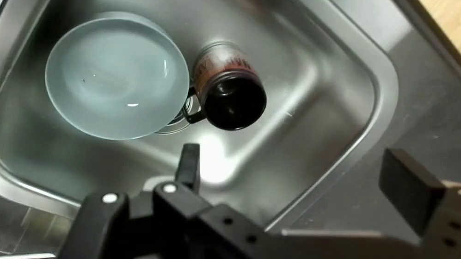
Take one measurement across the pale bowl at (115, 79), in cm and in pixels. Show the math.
True size ≈ 18.6 cm
Edge pixels: (45, 78), (189, 78)
Apparent size = 189 - 45 = 144 px
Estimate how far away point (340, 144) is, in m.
0.519
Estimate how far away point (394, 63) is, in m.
0.422
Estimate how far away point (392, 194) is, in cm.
14.9
